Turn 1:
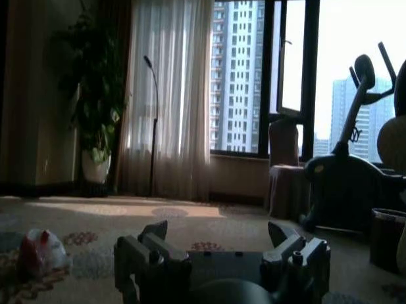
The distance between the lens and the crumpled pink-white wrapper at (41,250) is 0.9 meters.
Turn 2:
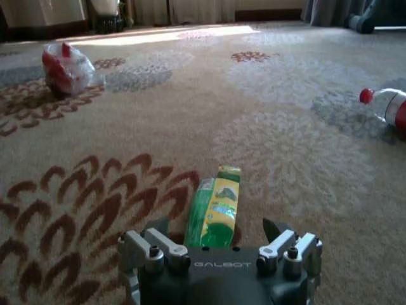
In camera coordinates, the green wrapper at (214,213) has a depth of 0.3 meters.
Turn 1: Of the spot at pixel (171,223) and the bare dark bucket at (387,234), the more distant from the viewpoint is the spot at pixel (171,223).
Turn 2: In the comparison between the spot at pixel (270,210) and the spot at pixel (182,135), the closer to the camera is the spot at pixel (270,210).
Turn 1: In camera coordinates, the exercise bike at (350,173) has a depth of 1.9 meters.
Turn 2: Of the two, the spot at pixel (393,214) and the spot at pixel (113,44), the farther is the spot at pixel (113,44).
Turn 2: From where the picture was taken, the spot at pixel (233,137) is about 0.5 meters away.
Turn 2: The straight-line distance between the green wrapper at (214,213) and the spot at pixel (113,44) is 1.6 meters.
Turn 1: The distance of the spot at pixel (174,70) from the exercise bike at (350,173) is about 2.3 meters.
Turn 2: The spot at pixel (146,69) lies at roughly 1.0 meters from the camera.
